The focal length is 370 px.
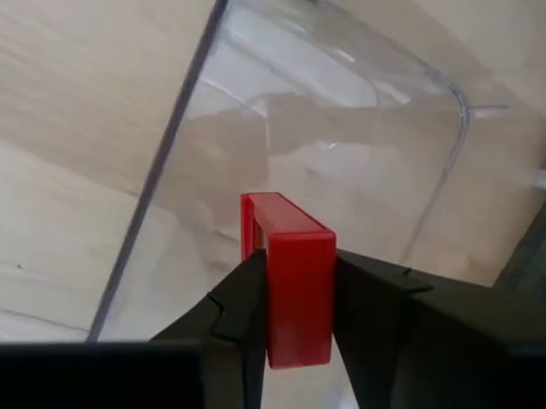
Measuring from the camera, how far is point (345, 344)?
8.6cm

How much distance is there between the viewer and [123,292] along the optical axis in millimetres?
168

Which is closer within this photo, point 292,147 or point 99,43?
point 99,43

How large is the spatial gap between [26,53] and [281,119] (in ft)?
0.334

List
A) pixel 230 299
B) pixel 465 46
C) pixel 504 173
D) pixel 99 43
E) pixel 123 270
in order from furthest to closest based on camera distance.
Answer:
pixel 504 173 > pixel 465 46 > pixel 123 270 > pixel 99 43 > pixel 230 299

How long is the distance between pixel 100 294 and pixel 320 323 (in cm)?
11.8

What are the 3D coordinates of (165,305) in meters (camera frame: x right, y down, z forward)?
(-0.052, 0.048, 0.176)

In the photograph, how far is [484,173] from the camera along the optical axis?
0.709 feet

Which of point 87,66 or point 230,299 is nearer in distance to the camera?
point 230,299

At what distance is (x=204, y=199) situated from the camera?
16.7 centimetres

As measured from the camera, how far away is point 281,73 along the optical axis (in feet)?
0.533

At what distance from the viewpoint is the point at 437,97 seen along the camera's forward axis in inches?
7.56

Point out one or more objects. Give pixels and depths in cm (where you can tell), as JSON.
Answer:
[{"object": "red block", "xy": [290, 276], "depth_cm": 8.5}, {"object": "clear tray", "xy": [358, 125]}]

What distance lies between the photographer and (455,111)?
0.198 metres

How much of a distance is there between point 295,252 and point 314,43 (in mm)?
115

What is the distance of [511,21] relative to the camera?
0.635ft

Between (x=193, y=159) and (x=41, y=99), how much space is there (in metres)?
0.062

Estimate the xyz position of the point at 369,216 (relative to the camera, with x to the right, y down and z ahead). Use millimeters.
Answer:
(51, 6, 199)
